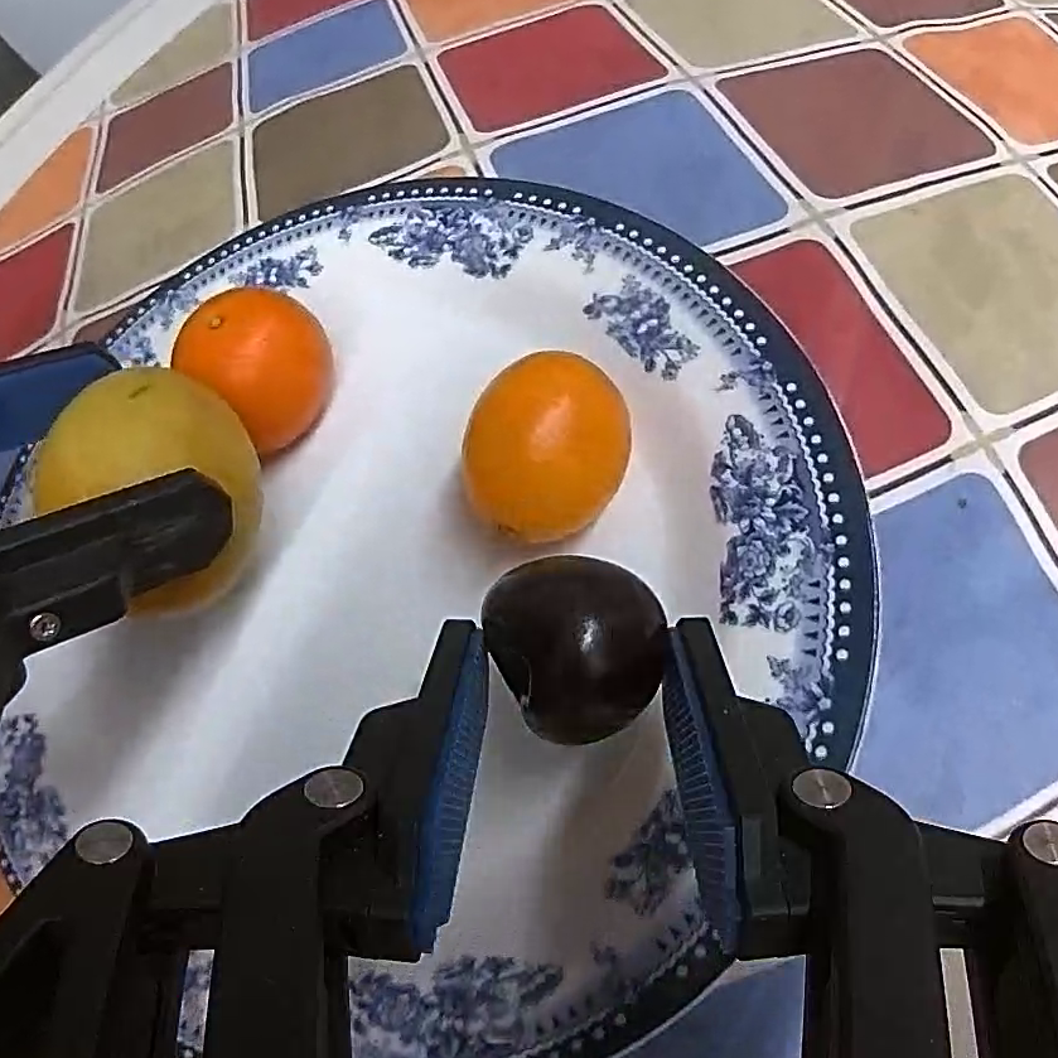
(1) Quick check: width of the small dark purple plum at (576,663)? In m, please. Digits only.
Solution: 0.026
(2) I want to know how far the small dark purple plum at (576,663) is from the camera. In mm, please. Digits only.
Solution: 107
